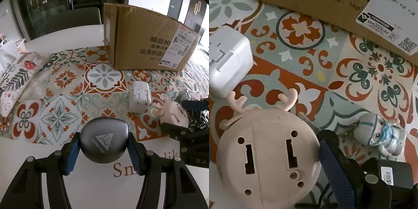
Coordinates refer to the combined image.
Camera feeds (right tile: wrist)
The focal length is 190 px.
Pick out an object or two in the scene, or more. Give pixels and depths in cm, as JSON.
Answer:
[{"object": "pink round deer-antler plug", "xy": [268, 160], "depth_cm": 10.9}, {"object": "white charger", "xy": [225, 60], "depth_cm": 11.3}, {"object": "small masked figurine", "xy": [383, 132], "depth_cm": 14.4}]

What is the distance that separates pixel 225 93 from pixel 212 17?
98mm

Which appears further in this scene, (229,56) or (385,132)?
(385,132)

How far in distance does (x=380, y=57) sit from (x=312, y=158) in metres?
0.137

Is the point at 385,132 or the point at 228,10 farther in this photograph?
the point at 228,10

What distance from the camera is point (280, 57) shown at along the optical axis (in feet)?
0.558

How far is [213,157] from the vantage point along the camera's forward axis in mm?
135

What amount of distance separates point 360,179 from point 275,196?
0.055 metres

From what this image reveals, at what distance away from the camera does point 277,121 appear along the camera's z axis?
0.114 metres

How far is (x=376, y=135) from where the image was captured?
0.144 metres

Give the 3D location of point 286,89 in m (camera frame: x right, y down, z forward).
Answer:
(-0.023, -0.013, 0.163)

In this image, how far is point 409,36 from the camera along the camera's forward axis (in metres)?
0.164

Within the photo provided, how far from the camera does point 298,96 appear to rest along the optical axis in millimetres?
164

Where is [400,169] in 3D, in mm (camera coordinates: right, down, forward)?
(74, 52, 139)

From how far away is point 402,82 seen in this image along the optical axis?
0.637ft

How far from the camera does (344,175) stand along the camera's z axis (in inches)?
3.35

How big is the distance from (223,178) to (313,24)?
0.166m

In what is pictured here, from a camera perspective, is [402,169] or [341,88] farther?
[341,88]
